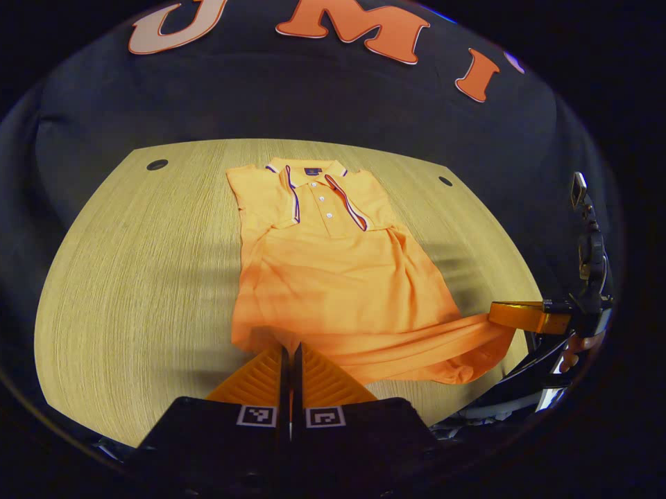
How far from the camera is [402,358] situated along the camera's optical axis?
22.0cm

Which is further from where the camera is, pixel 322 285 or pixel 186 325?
pixel 322 285

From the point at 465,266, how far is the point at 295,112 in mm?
575

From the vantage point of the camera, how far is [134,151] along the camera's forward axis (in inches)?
15.19

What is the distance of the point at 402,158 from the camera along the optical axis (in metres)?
0.679

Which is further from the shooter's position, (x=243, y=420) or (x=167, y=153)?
(x=167, y=153)

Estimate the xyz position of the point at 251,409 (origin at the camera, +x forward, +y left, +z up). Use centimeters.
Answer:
(6.0, 2.7, -7.1)

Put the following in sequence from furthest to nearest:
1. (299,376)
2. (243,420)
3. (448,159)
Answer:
1. (448,159)
2. (299,376)
3. (243,420)

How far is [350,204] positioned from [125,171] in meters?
0.553

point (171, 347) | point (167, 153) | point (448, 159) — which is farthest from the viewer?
point (448, 159)

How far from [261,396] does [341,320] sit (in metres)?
0.178

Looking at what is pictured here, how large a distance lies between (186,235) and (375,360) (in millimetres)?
317

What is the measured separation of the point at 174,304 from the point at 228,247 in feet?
0.385

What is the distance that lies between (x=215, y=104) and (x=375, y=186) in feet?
1.508

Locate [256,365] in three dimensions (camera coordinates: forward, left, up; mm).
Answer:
(107, 42, -78)

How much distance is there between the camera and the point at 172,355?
0.167 meters

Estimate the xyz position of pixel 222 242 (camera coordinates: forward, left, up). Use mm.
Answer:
(286, 156, 12)

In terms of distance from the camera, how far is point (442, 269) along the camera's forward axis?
0.363 metres

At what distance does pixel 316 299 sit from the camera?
26.2cm

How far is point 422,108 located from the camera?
1.677ft

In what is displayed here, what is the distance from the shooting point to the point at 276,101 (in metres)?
0.433

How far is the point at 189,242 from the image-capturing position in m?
0.269

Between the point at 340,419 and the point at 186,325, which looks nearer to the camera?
the point at 340,419
